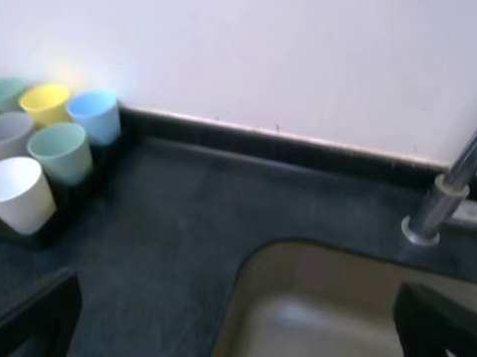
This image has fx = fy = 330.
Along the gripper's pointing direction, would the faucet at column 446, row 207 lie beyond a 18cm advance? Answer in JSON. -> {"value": true}
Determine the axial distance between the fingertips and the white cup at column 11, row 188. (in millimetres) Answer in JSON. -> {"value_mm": 268}
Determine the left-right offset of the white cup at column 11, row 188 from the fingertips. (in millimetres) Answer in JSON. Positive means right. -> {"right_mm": -288}
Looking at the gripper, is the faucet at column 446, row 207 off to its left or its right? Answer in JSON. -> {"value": "right"}
